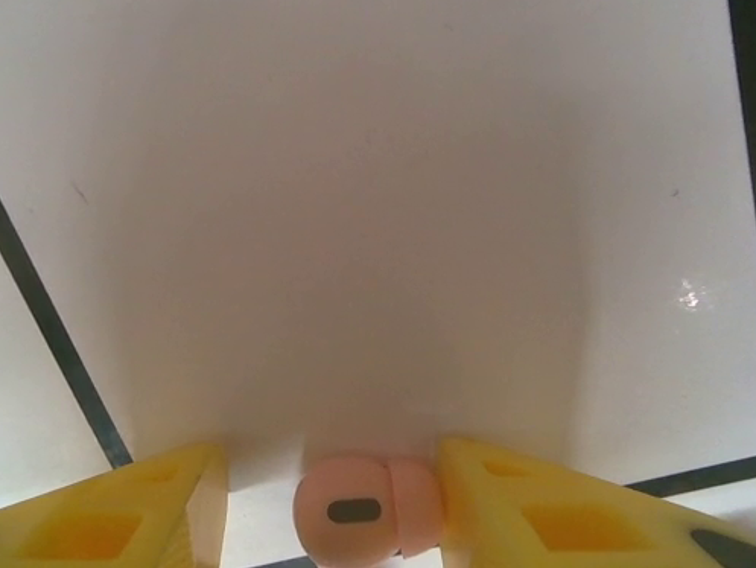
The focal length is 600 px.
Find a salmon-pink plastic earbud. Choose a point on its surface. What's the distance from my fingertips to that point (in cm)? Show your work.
Where the fingertips would meet: at (329, 470), depth ≈ 9.3 cm
Salmon-pink plastic earbud: at (365, 509), depth ≈ 8.5 cm
Forward = object depth − fingertip depth = 8.5 − 9.3 = -0.8 cm
Right of the fingertips ≈ 0.5 cm
Down from the fingertips ≈ 0.3 cm
Total distance = √(forward² + right² + down²) = √((-0.8)² + 0.5² + 0.3²) = 1.0 cm
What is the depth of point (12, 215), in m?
0.084
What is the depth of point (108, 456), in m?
0.096
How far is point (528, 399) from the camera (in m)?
0.088
